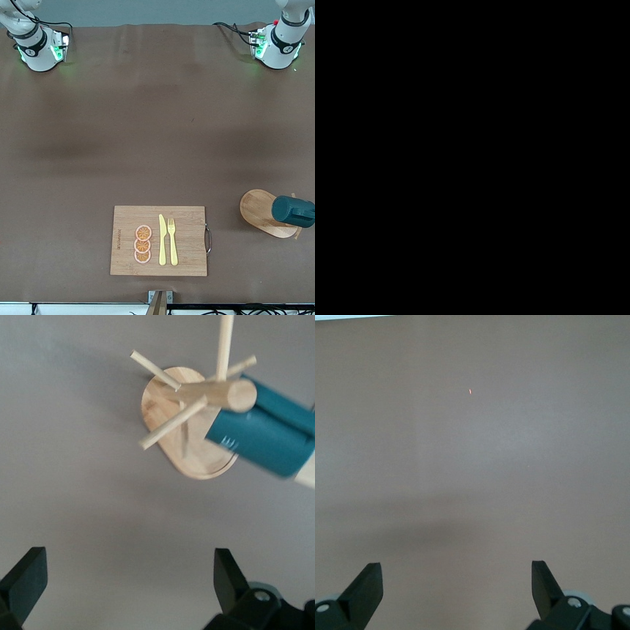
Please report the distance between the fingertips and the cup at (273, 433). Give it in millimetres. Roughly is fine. 183
